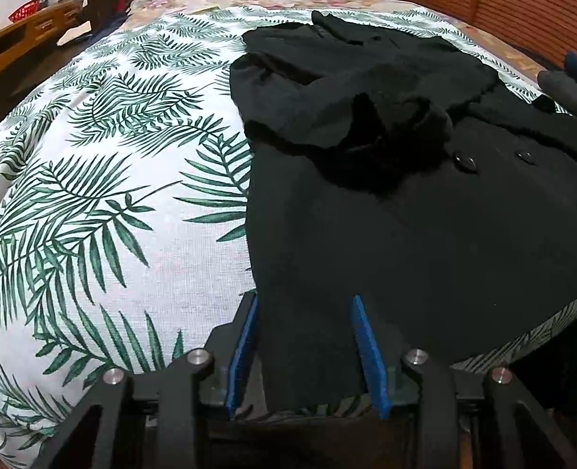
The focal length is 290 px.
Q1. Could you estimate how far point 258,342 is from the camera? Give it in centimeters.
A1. 10.4 cm

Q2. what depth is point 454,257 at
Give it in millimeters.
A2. 133 mm

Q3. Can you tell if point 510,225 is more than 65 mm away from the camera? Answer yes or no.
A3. yes

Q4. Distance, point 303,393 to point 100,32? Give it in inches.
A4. 51.3 in

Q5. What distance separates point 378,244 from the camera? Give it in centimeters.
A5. 13.6 cm

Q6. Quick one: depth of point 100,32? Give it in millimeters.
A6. 753 mm

